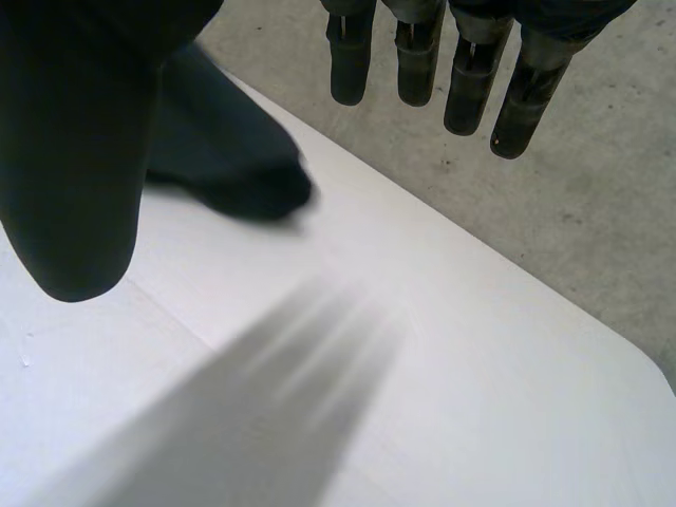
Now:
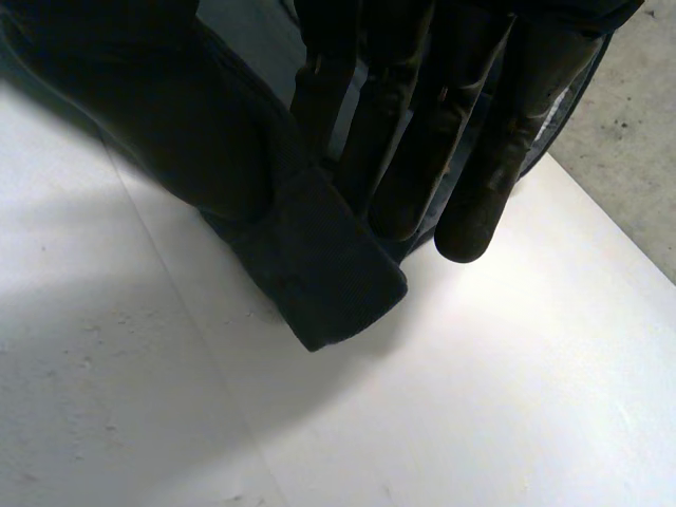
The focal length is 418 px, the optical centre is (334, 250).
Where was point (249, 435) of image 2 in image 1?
[325, 444]
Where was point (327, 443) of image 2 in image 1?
[354, 436]
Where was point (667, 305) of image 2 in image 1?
[505, 280]
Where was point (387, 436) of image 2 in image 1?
[375, 425]
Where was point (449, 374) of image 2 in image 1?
[391, 384]
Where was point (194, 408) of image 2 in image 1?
[302, 442]
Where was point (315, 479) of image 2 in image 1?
[355, 452]
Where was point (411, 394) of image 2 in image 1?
[378, 402]
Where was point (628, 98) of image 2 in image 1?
[445, 144]
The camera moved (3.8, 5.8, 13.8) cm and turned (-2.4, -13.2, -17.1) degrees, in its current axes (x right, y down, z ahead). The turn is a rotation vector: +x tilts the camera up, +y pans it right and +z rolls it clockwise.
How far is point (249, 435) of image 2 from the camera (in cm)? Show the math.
Match in image 1: (325, 444)
Lens distortion: small
With the camera's turn undone = (325, 444) rotated by (2.4, 13.2, 17.1) degrees = (366, 428)
Disparity in x = 366 - 249 = 117 px
Pixels from centre = 366 - 334 = 32 px
Depth = (focal length * move right - pixels from centre * move ahead) / disparity = (418 * 3.8 - 32 * 13.8) / 117 = (1588.4 - 441.6) / 117 = 1146.8 / 117 = 9.8 cm
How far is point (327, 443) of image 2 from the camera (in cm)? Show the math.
Match in image 1: (354, 436)
Lens distortion: small
With the camera's turn undone = (354, 436) rotated by (2.4, 13.2, 17.1) degrees = (396, 431)
Disparity in x = 396 - 327 = 69 px
Pixels from centre = 396 - 334 = 62 px
Depth = (focal length * move right - pixels from centre * move ahead) / disparity = (418 * 3.8 - 62 * 13.8) / 69 = (1588.4 - 855.6) / 69 = 732.8 / 69 = 10.6 cm
